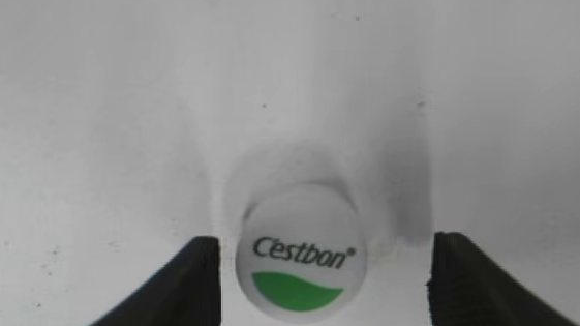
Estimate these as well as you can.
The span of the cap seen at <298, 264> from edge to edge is 0.028 metres.
